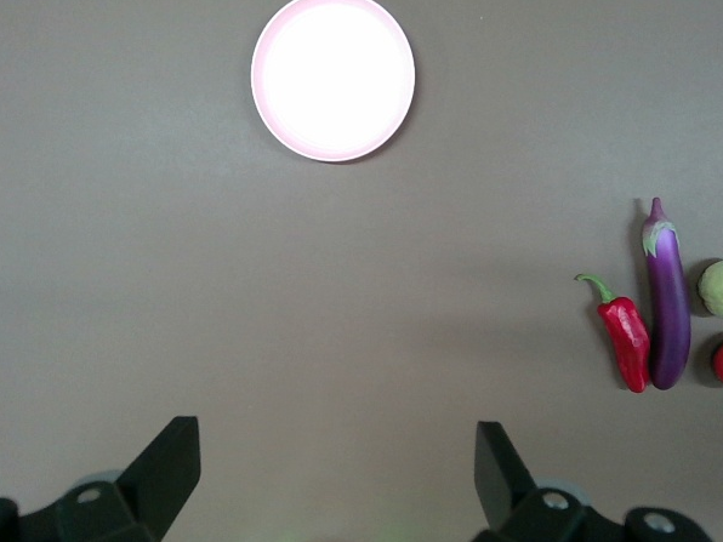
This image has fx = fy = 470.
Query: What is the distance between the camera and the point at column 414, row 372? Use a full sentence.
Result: The z-distance from the camera to the point at column 414, row 372 is 647 millimetres.
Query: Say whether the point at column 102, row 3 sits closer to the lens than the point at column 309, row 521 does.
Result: yes
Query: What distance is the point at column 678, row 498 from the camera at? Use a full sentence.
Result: From where the picture was taken, the point at column 678, row 498 is about 658 millimetres away.
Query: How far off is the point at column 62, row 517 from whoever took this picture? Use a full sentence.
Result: In this image, the depth of the point at column 62, row 517 is roughly 101 millimetres.
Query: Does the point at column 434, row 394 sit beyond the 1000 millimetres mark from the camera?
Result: no
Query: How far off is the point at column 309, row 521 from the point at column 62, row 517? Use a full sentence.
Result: distance from the point at column 62, row 517 to the point at column 309, row 521 is roughly 669 millimetres
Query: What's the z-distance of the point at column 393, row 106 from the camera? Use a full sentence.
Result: The point at column 393, row 106 has a depth from the camera of 577 millimetres.
